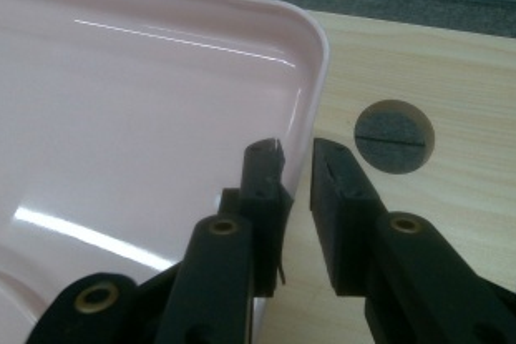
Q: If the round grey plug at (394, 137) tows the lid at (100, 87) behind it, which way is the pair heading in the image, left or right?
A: Right
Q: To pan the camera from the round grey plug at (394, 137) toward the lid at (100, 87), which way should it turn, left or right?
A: Left
